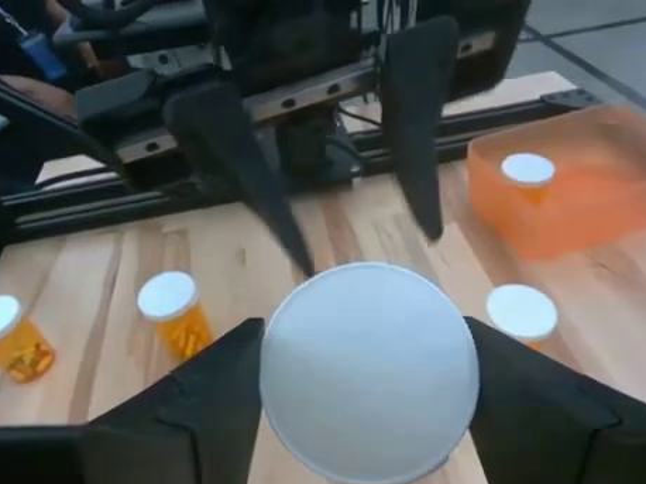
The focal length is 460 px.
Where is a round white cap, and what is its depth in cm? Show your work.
Location: (168, 297)
Edge pixels: (138, 307), (193, 285)
Size in pixels = √((193 - 138)² + (307 - 285)²) = 59 px
Physical size ≈ 4.4 cm
Depth = focal length × physical size / size in pixels = 460 × 4.4 / 59 = 34.3 cm
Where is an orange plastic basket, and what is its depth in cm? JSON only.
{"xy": [632, 167], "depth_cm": 48.6}
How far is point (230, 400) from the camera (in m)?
0.075
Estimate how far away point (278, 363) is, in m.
0.095
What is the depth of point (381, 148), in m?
0.561
